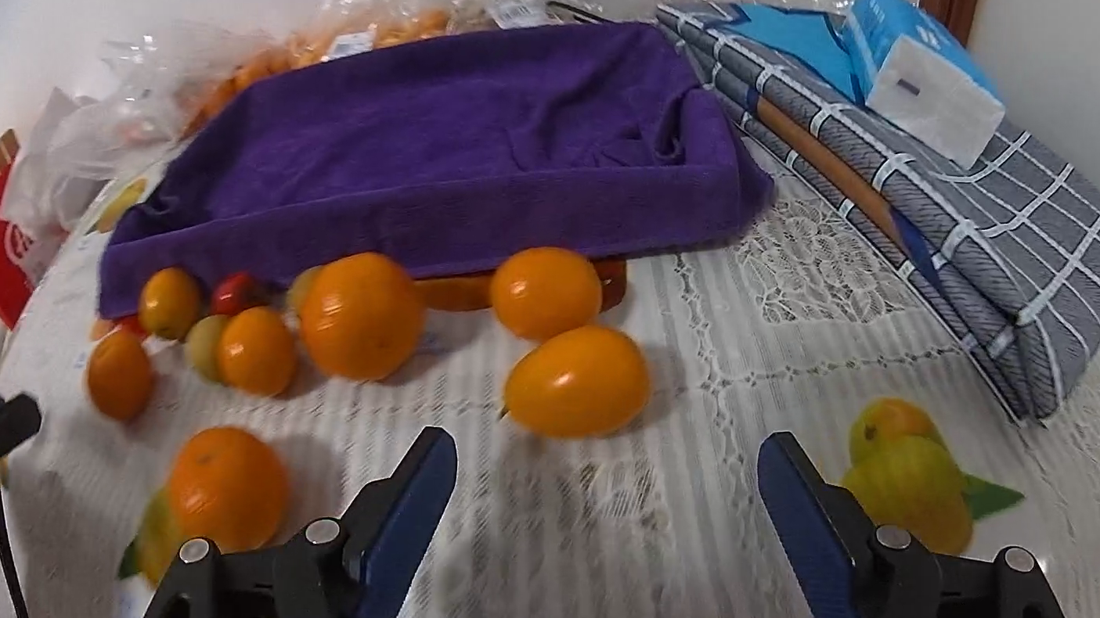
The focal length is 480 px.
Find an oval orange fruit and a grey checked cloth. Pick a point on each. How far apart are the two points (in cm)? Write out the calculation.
Oval orange fruit: pixel (546, 291), depth: about 15.1 cm
Grey checked cloth: pixel (981, 267), depth: about 14.1 cm
Difference across the image: about 16.0 cm
Depth difference = 15.1 - 14.1 = 1.0 cm
Total distance = sqrt(difference across the image^2 + depth difference^2) = sqrt(16.0^2 + 1.0^2) = 16.0 cm
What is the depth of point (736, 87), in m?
0.246
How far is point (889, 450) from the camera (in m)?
0.134
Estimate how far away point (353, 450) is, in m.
0.136
